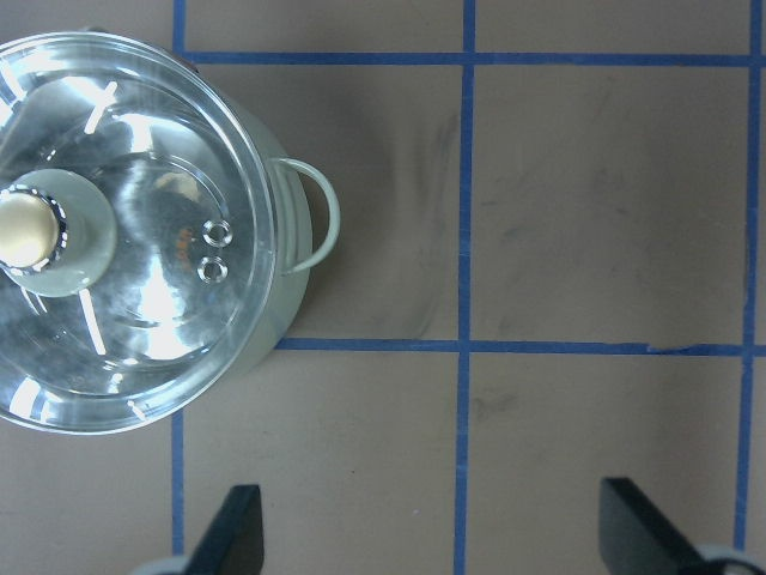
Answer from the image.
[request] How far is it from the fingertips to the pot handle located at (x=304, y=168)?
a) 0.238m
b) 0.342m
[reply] a
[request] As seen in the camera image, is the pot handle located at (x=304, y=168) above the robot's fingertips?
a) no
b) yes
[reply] b
